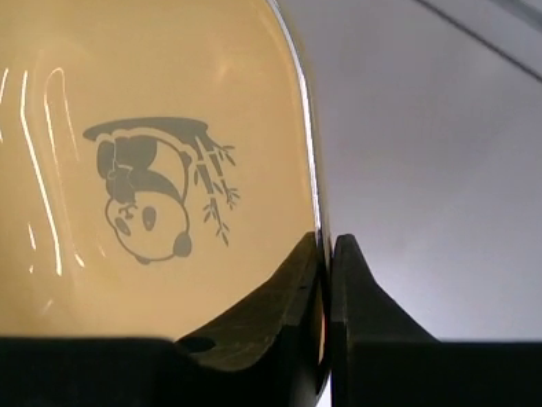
Q1. From this vantage point, how far off is point <55, 301>? [mm]
A1. 208

Q2. From this vantage point, how far off is point <340, 143>? [mm]
A2. 292

Q3. From this vantage point, how far off is point <244, 90>? [mm]
A3. 168

Q4. From this vantage point, how far off is point <299, 321>? [mm]
A4. 88

Q5. From this vantage point, how far off is point <391, 124>? [mm]
A5. 283

